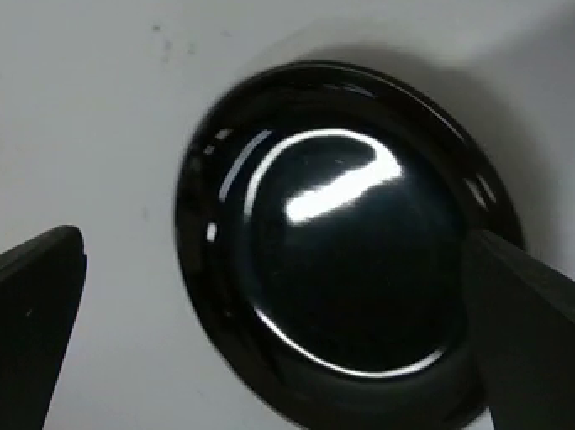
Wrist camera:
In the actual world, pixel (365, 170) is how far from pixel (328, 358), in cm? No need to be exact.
~8 cm.
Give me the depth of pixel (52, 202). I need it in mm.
~362 mm.
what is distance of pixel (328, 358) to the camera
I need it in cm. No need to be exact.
~27 cm.
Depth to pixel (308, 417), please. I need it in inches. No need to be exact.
~11 in.
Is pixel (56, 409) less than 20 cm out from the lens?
Nope.
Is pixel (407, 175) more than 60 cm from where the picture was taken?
Nope.
